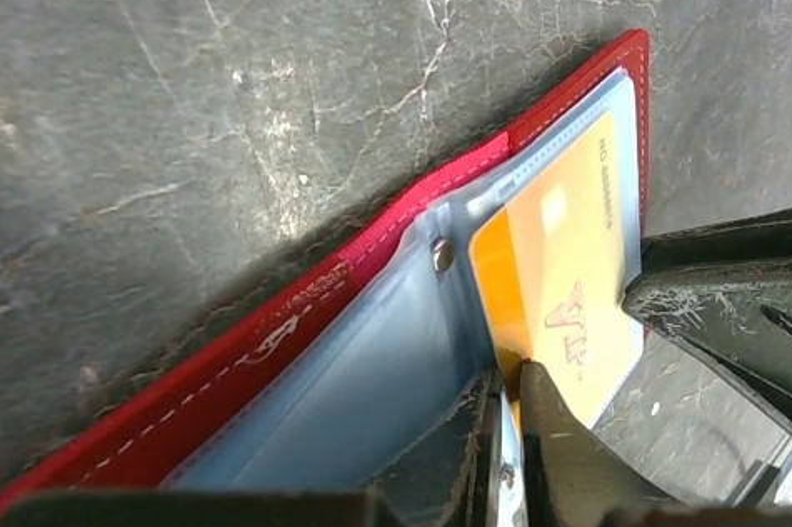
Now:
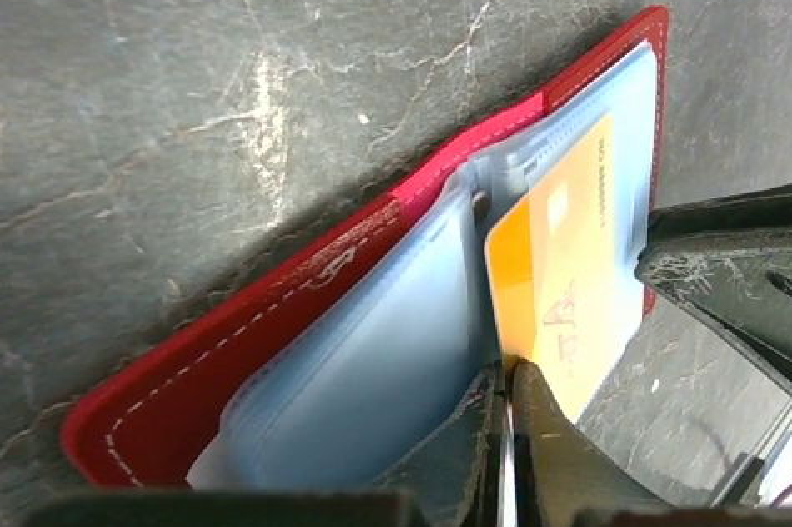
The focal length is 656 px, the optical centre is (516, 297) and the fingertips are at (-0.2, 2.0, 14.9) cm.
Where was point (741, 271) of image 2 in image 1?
[733, 305]
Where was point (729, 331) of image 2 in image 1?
[723, 365]
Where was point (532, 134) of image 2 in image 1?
[497, 176]
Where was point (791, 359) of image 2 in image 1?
[789, 393]
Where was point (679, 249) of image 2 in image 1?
[667, 283]
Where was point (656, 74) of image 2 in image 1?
[635, 101]
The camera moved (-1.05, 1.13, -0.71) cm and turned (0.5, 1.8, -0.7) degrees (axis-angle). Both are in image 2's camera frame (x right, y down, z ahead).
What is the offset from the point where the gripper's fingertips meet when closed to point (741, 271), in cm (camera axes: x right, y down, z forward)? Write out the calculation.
In image 1: (733, 305)
Lens distortion: small
Without the rotation = (733, 305) rotated by (-0.5, -1.8, 0.7) degrees = (710, 313)
Parallax in y = 313 - 271 = 42 px
Pixels from centre = 313 - 297 = 16 px
Depth = (focal length · move down - pixels from centre · move ahead) / parallax = (656 · 1.13 - 16 · (-0.71)) / 42 = (741.28 - (-11.36)) / 42 = 752.64 / 42 = 17.9 cm
Right of the camera = (x - centre x) · depth / focal length = (741 - 516) · 17.9 / 656 = 6.1 cm
Down from the camera = (y - centre y) · depth / focal length = (271 - 297) · 17.9 / 656 = -0.7 cm
Offset = (right, down, depth) - fingertips = (6.1, -0.7, 17.9) - (-0.2, 2.0, 14.9) = (6.3, -2.7, 3.0) cm
If I closed now, would that point be between the fingertips? no
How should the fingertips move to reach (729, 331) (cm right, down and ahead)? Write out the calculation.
In image 1: (723, 365)
Lens distortion: small
Without the rotation = (723, 365) rotated by (-0.5, -1.8, 0.7) degrees = (700, 373)
Parallax in y = 373 - 331 = 42 px
Pixels from centre = 373 - 297 = 76 px
Depth = (focal length · move down - pixels from centre · move ahead) / parallax = (656 · 1.13 - 76 · (-0.71)) / 42 = (741.28 - (-53.96)) / 42 = 795.24 / 42 = 18.9 cm
Right of the camera = (x - centre x) · depth / focal length = (729 - 516) · 18.9 / 656 = 6.1 cm
Down from the camera = (y - centre y) · depth / focal length = (331 - 297) · 18.9 / 656 = 1.0 cm
Offset = (right, down, depth) - fingertips = (6.1, 1.0, 18.9) - (-0.2, 2.0, 14.9) = (6.3, -1.0, 4.0) cm
If I closed now, would that point be between the fingertips? no
